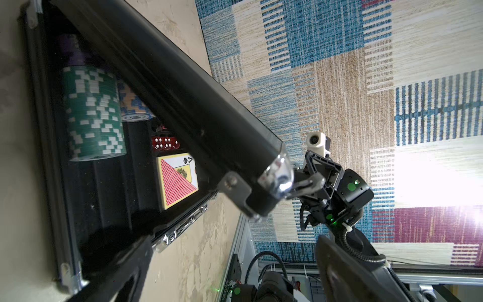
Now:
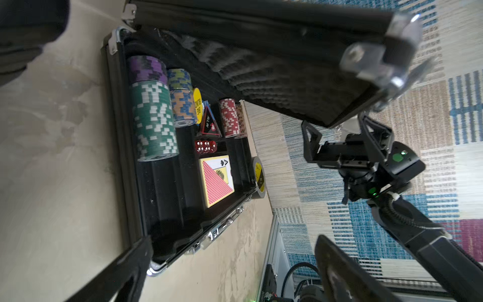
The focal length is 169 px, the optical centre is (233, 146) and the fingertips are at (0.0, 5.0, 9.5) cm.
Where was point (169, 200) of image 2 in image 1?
[115, 204]
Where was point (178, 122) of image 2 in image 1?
[131, 117]
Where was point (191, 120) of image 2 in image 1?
[146, 115]
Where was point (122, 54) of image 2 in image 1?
[45, 29]
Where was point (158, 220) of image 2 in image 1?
[101, 227]
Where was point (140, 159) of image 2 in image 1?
[74, 160]
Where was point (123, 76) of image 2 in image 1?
[45, 57]
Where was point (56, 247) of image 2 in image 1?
out of view
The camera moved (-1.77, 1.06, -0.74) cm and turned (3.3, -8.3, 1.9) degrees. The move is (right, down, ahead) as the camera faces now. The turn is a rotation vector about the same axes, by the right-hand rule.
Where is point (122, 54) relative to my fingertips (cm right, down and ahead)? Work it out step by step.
Same point in image 1: (45, 29)
Lens distortion: small
Corrected for the turn = (45, 29) rotated by (-3.3, 8.3, -1.9) degrees = (94, 61)
Parallax in x = 94 − 122 = -28 px
Pixels from centre = 94 − 233 = -139 px
Depth = (focal length × move right − pixels from centre × move ahead) / parallax = (169 × (-1.77) − (-139) × (-0.74)) / (-28) = (-299.13 − 102.86) / (-28) = -401.99 / (-28) = 14.4 cm
Right of the camera ≈ -9.5 cm
Down from the camera ≈ -7.4 cm
From the fingertips = (right, down, depth) − fingertips = (-9.5, -7.4, 14.4) − (0.0, 5.0, 9.5) = (-9.5, -12.4, 4.9) cm
Between the fingers? no
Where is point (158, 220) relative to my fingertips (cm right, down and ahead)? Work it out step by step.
Same point in image 1: (101, 227)
Lens distortion: small
Corrected for the turn = (101, 227) rotated by (-3.3, 8.3, -1.9) degrees = (136, 235)
Parallax in x = 136 − 158 = -22 px
Pixels from centre = 136 − 233 = -97 px
Depth = (focal length × move right − pixels from centre × move ahead) / parallax = (169 × (-1.77) − (-97) × (-0.74)) / (-22) = (-299.13 − 71.78) / (-22) = -370.91 / (-22) = 16.9 cm
Right of the camera ≈ -7.5 cm
Down from the camera ≈ 6.9 cm
From the fingertips = (right, down, depth) − fingertips = (-7.5, 6.9, 16.9) − (0.0, 5.0, 9.5) = (-7.5, 1.9, 7.4) cm
Between the fingers? no
